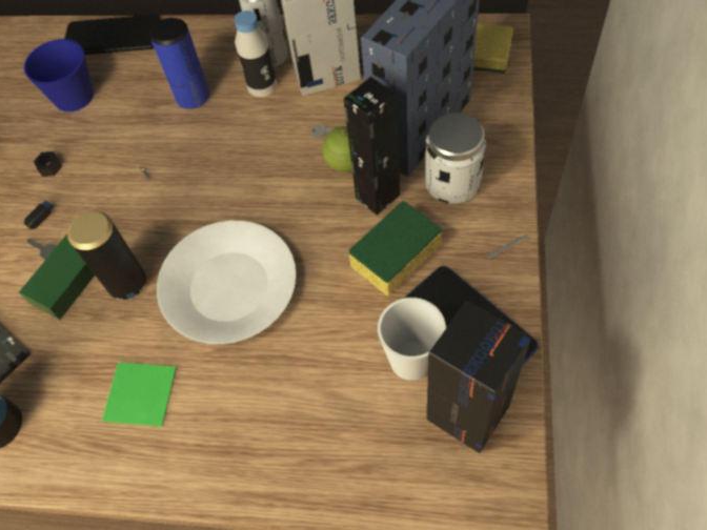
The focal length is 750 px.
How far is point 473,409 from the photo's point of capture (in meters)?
0.725

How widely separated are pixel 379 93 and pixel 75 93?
20.21 inches

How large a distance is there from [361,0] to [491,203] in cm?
52.4

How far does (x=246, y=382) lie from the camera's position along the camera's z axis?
886mm

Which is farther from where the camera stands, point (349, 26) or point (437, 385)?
point (349, 26)

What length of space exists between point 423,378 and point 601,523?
15.80 inches

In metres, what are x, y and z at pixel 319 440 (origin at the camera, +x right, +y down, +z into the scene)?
(-0.039, 0.198, 0.844)

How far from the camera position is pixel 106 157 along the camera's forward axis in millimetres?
1077

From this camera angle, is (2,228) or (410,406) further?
(2,228)

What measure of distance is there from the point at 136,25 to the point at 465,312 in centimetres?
80.4

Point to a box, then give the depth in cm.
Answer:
(422, 65), 87.5 cm

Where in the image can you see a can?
(180, 62)

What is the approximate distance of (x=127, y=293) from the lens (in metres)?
0.939

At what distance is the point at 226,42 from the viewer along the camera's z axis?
3.860 ft

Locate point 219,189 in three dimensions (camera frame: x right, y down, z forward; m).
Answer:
(-0.186, -0.104, 1.032)

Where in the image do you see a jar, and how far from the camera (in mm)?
[455,158], 907 mm

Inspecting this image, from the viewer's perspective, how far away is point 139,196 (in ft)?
3.402

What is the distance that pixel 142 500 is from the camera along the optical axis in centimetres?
82.4

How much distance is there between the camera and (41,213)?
1.016m
